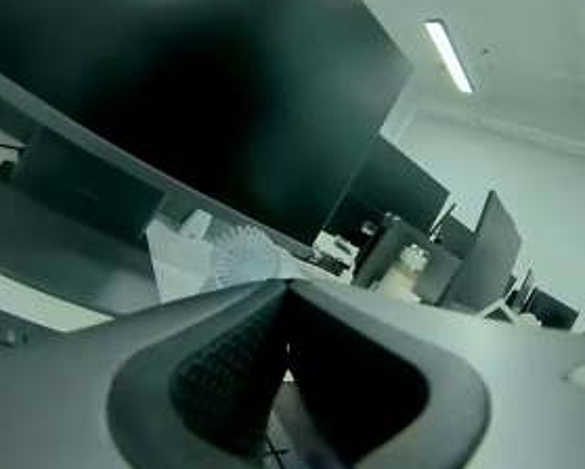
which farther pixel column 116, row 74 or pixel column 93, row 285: pixel column 93, row 285
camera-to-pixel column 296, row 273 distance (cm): 75
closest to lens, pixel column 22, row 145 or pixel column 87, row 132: pixel column 87, row 132
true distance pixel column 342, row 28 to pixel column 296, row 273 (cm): 55
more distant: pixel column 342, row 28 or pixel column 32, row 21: pixel column 342, row 28
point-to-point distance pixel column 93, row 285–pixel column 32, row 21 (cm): 23
